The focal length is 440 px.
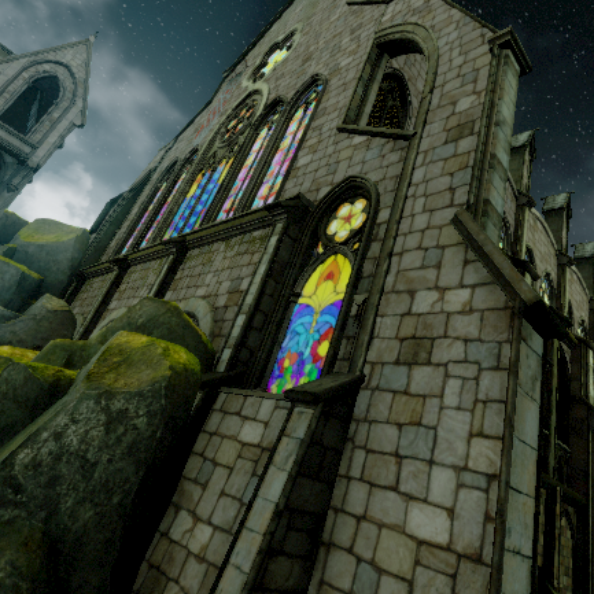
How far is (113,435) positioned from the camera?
690 cm

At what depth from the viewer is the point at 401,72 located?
586 inches

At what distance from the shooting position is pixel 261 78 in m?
21.7

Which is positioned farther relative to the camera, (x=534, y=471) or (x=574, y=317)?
(x=574, y=317)

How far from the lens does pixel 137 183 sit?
89.3 feet

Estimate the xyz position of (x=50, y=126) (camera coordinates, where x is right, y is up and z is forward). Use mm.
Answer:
(-15127, 10692, 27977)

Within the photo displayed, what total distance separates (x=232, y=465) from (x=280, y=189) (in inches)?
311

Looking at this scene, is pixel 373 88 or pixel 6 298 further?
pixel 6 298

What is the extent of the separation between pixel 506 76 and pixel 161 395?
8840mm

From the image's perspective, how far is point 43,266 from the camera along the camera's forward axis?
21.9 metres

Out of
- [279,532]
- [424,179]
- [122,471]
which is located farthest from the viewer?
[424,179]

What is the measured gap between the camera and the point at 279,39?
73.4 ft

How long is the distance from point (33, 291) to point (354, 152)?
1661 cm

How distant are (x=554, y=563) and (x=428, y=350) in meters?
9.61

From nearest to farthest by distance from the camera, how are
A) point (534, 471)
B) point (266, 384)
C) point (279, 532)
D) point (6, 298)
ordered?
point (534, 471), point (279, 532), point (266, 384), point (6, 298)

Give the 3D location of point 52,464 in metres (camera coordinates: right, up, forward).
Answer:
(-3.25, -2.20, 6.70)

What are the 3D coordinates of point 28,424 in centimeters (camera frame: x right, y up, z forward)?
(-402, -187, 748)

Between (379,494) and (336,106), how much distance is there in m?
11.2

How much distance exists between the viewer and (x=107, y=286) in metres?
18.6

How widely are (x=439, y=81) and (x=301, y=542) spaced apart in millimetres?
9568

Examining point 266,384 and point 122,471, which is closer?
point 122,471

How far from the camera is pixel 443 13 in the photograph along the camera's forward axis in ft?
36.3

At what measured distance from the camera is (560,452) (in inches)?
544
